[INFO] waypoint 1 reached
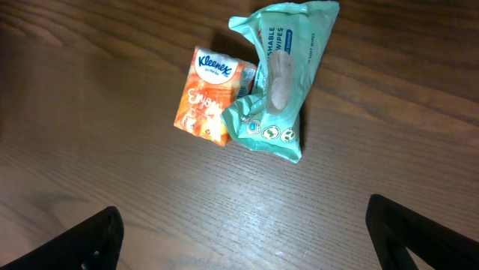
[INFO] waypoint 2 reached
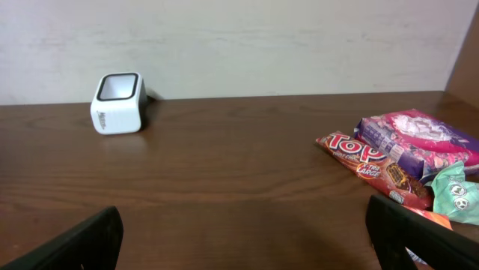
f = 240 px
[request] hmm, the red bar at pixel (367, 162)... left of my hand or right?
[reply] Horizontally, the red bar at pixel (367, 162) is offset from the gripper to the right.
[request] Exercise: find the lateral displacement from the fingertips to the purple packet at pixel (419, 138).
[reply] The lateral shift required before the jaws line up with the purple packet at pixel (419, 138) is 25.0 cm right.
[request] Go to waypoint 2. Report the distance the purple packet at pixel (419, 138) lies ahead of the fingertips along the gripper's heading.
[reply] The axial distance from the jaws to the purple packet at pixel (419, 138) is 22.9 cm.
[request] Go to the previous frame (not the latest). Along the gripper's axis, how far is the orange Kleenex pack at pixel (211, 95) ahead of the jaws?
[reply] Along where the gripper points, the separation between its tips and the orange Kleenex pack at pixel (211, 95) is 12.2 cm.
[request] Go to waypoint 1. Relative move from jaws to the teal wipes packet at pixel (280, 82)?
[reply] Getting the fingertips onto the teal wipes packet at pixel (280, 82) requires moving 3.0 cm right, 3.3 cm up and 10.0 cm forward.
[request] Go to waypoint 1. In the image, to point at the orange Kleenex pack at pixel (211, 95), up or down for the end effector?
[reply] To point straight at the orange Kleenex pack at pixel (211, 95), the robot's hand shifts in its camera picture up.
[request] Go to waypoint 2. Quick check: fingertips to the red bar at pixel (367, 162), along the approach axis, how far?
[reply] Projected onto the approach axis, the distance from the fingertips to the red bar at pixel (367, 162) comes to 22.5 cm.
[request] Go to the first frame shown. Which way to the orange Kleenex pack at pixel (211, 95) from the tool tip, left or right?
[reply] In the photo, the orange Kleenex pack at pixel (211, 95) is found to the left of the gripper.
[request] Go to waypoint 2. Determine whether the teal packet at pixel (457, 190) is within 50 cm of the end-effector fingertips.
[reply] Yes
